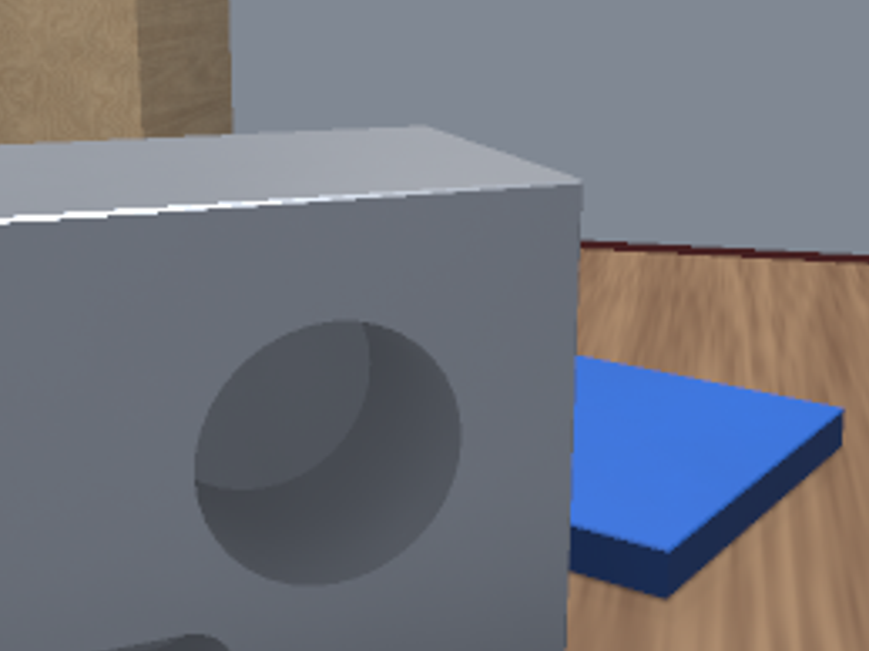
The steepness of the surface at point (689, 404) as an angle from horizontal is 0 degrees.
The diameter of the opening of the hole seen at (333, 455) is 4 centimeters.
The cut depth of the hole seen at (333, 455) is 4 centimeters.
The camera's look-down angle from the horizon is 16 degrees.
